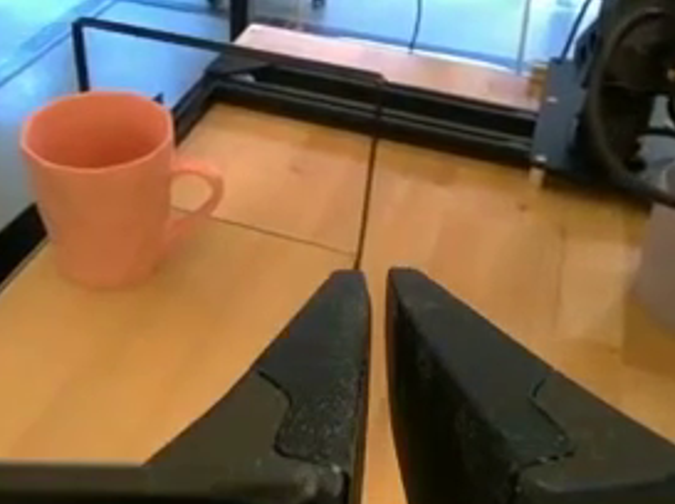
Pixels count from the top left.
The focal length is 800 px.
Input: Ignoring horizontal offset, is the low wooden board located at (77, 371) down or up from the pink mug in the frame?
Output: down
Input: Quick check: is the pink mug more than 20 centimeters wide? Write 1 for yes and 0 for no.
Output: 0
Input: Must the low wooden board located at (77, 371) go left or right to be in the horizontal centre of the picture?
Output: right
